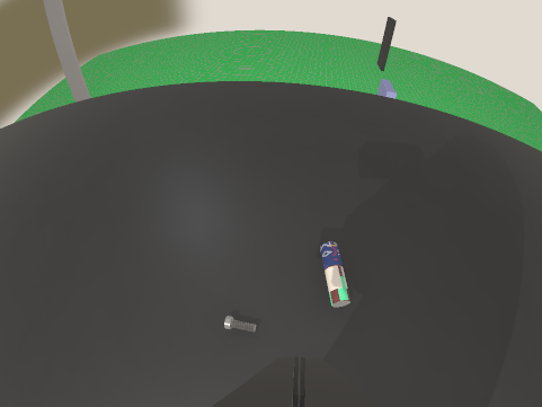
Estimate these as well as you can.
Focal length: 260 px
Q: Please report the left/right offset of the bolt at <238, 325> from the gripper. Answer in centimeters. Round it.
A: left by 4
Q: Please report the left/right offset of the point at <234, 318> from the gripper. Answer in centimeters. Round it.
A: left by 5
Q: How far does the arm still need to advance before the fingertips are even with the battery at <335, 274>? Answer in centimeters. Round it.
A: 11
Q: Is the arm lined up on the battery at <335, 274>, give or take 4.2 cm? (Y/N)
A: Y
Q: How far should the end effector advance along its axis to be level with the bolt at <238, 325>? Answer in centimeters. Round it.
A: 8
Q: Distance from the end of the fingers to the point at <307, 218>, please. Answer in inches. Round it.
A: 6
